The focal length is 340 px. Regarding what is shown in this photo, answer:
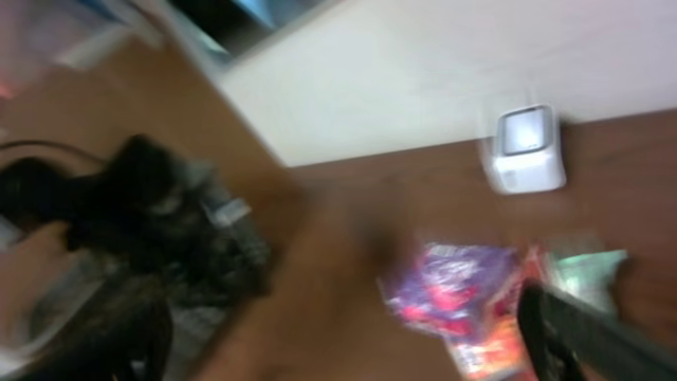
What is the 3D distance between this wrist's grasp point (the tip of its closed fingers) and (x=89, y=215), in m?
0.328

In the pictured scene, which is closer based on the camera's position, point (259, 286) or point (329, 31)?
point (259, 286)

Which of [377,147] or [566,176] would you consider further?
[377,147]

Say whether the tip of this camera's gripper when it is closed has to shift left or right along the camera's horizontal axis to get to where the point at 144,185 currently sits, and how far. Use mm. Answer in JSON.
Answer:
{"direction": "left", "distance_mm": 198}

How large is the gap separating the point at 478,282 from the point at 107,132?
90.9cm

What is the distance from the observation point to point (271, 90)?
925mm

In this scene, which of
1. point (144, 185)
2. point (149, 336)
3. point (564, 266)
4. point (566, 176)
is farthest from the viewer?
point (566, 176)

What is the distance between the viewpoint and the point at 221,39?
2.925ft

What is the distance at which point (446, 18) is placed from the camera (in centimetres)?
55.7

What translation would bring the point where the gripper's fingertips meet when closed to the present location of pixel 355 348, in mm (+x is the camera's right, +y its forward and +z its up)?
(31, 412, -201)

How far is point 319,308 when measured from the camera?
609 mm

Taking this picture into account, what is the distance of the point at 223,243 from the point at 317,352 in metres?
0.279

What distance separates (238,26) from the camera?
2.742ft

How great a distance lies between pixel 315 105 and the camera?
0.873 metres

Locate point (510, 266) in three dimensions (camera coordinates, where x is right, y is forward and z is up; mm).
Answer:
(210, 409, -92)

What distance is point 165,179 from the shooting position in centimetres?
36.9

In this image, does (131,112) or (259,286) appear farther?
(131,112)

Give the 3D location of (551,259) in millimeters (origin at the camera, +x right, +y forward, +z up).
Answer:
(268, 422, -88)

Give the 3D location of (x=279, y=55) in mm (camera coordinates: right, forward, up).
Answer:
(-132, 815, 318)

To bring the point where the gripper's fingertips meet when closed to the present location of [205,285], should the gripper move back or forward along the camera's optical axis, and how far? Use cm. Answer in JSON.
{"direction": "forward", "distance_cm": 25.9}

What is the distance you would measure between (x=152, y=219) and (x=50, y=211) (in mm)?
85

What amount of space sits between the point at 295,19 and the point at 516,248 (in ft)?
2.024

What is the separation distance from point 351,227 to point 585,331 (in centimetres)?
66.4

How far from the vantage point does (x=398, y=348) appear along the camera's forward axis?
1.534ft

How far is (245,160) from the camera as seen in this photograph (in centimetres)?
111.6

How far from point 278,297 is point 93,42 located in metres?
0.758

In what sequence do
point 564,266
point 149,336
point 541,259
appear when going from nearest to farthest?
point 149,336 < point 564,266 < point 541,259
